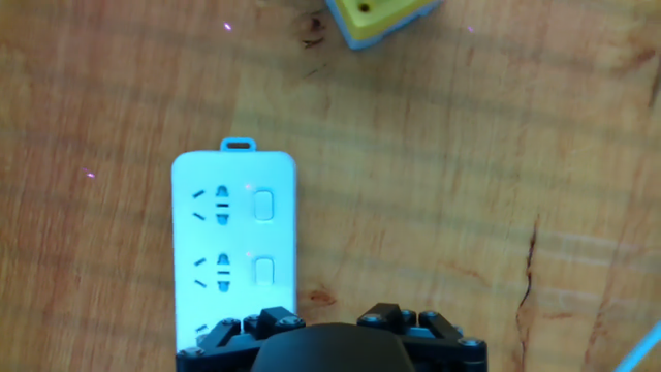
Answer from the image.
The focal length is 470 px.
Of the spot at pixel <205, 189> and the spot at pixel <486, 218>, the spot at pixel <205, 189> is higher.
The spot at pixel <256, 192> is 3 cm above the work surface.
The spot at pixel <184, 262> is 3 cm above the work surface.
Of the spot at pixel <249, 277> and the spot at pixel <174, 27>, the spot at pixel <249, 277> is higher.
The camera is 31 cm above the work surface.
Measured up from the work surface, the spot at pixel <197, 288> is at 3 cm.
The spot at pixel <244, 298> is 3 cm above the work surface.
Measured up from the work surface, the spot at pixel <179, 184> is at 3 cm.
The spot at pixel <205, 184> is 3 cm above the work surface.
